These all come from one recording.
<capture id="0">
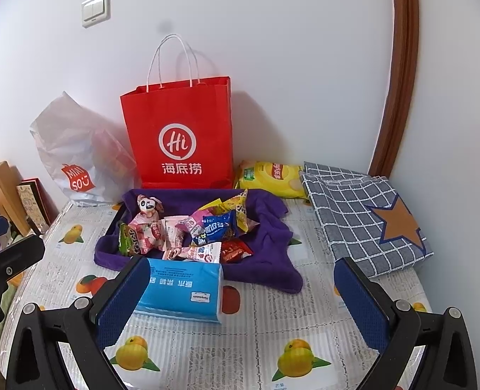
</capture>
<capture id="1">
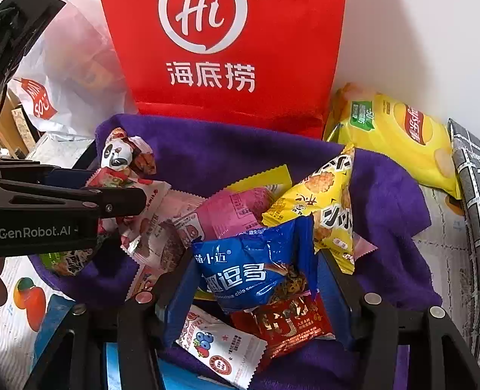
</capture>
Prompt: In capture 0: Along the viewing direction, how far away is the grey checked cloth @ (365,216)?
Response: Roughly 0.442 meters from the viewpoint.

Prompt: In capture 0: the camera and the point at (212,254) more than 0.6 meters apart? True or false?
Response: false

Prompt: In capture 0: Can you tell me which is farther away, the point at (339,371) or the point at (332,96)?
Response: It's the point at (332,96).

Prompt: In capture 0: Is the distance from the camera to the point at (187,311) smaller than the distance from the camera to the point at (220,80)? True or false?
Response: true

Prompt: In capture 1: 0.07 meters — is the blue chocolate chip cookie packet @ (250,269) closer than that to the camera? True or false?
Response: false

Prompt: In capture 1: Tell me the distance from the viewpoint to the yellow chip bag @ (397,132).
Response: That's 0.201 meters.

